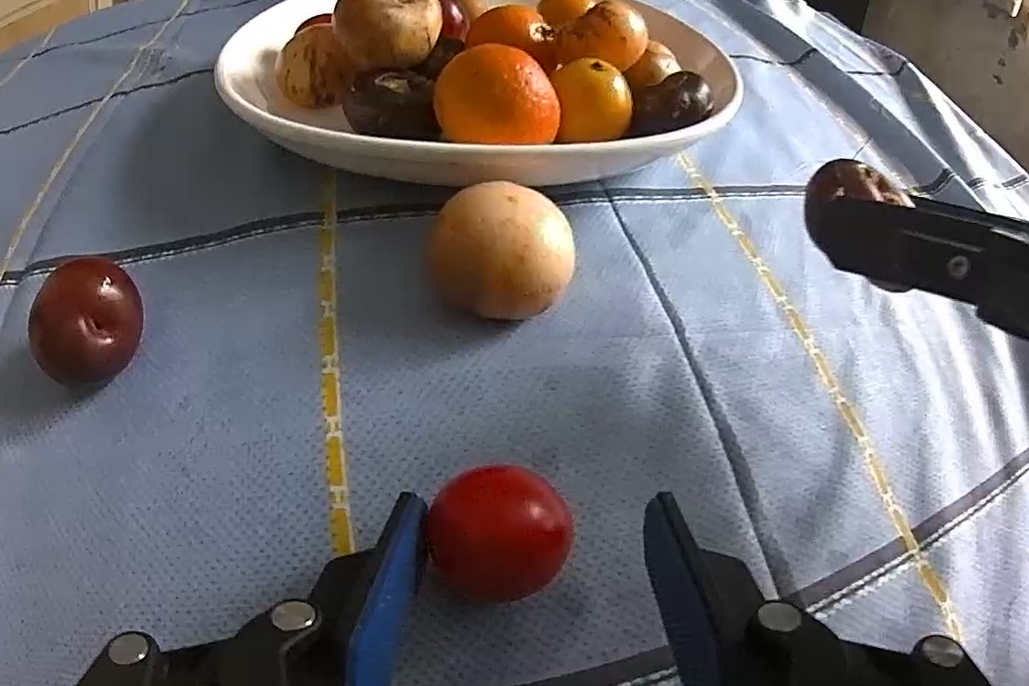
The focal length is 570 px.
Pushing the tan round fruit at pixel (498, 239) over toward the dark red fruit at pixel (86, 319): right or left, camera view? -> left
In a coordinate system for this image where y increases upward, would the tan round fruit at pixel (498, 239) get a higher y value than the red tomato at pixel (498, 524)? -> yes
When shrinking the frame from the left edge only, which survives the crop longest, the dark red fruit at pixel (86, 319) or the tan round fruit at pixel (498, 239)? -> the tan round fruit
